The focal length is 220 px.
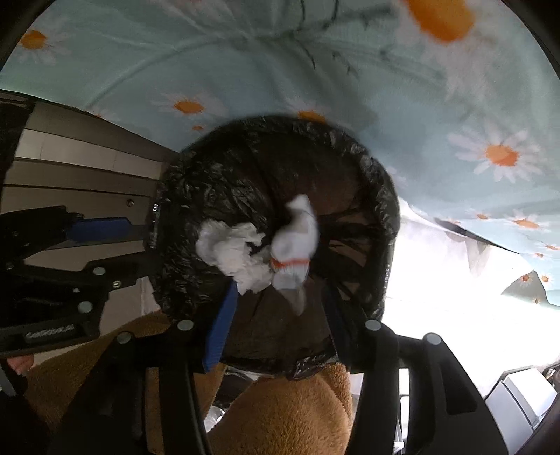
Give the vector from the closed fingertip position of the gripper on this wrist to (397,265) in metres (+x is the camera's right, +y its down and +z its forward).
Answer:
(0.374, 0.066, 0.462)

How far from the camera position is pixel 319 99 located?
0.100 metres

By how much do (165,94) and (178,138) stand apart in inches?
3.69

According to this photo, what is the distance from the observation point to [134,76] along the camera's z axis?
0.263 feet

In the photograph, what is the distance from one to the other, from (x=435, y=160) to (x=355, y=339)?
107 millimetres

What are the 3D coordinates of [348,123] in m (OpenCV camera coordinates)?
(0.043, -0.067, 0.115)

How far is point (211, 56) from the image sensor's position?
2.85 inches

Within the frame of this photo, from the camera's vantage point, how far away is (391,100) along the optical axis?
2.72 inches

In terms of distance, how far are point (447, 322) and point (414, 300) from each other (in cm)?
19.0

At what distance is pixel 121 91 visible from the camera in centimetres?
9.3

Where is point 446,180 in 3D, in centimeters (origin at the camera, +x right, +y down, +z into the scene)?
(11.4, -3.5, 10.9)

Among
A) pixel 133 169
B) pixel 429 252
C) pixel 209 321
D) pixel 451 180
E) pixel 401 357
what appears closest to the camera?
pixel 401 357

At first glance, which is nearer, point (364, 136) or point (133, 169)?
point (364, 136)

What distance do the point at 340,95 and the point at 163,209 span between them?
0.178 meters

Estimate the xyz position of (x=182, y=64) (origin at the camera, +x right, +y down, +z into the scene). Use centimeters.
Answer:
(-4.9, -8.7, 7.8)

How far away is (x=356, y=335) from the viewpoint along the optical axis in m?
0.074

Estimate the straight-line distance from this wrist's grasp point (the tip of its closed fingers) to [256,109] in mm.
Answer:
124

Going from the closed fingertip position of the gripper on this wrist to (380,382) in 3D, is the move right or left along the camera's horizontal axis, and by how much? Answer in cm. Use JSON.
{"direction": "right", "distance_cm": 2.9}

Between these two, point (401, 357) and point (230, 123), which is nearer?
point (401, 357)

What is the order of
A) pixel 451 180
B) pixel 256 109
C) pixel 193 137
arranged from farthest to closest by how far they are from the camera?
pixel 193 137 → pixel 256 109 → pixel 451 180

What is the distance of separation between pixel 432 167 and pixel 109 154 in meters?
0.806

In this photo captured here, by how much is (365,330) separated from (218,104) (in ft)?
0.527

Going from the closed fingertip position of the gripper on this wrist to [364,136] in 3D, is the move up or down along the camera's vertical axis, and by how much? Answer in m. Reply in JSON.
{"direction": "up", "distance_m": 0.097}

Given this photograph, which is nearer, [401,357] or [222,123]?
[401,357]

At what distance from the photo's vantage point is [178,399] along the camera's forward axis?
0.041 meters

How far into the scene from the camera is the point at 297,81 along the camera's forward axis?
0.087 metres

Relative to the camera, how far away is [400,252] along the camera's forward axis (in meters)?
0.587
